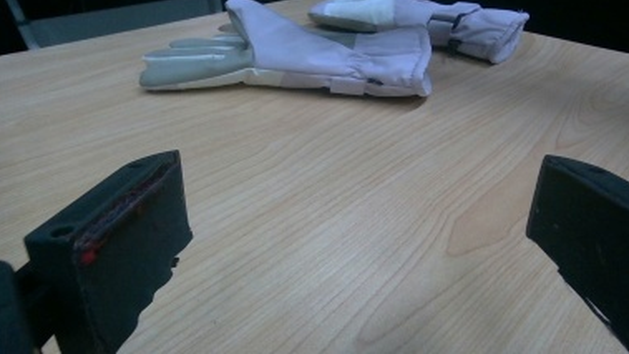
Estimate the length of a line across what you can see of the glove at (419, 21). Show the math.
Physical size: about 23.0 cm
Edges: (317, 4), (518, 39)
Apparent size = sqrt((518 - 317)^2 + (39 - 4)^2) = 204 px
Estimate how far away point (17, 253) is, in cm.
16.4
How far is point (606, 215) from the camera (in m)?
0.069
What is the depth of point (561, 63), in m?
0.354
